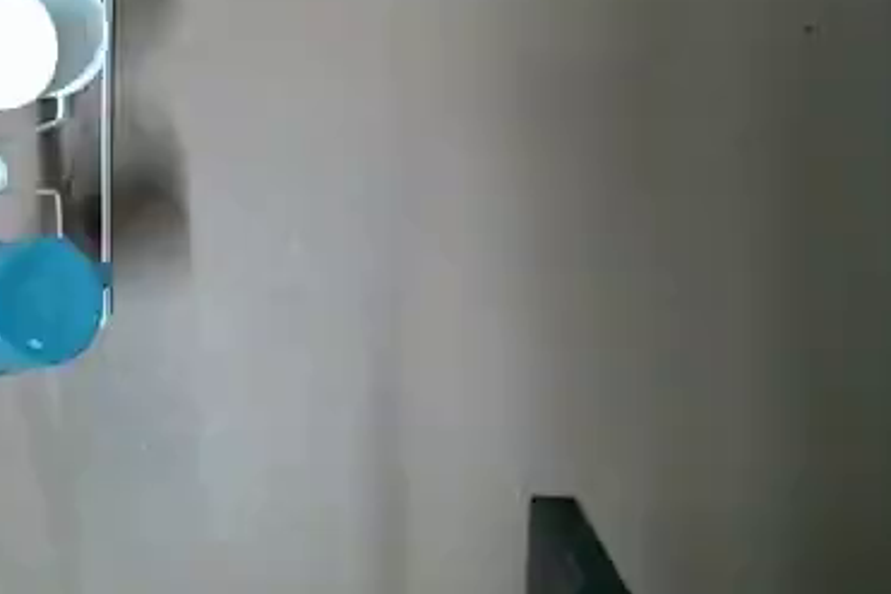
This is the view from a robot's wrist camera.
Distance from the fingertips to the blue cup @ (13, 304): 330 mm.
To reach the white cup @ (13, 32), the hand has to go left.
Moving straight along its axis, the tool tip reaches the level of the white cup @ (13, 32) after 308 mm.
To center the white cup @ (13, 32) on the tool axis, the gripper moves 141 mm to the left and 97 mm up.
